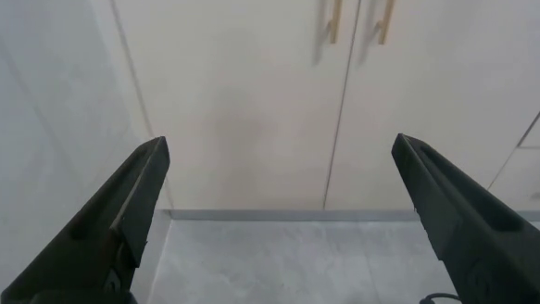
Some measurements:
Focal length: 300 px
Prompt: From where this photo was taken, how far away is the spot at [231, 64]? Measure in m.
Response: Estimated at 0.560 m.

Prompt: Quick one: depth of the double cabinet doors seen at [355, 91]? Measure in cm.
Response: Around 60.4 cm.

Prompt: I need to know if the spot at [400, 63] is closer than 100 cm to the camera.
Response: yes

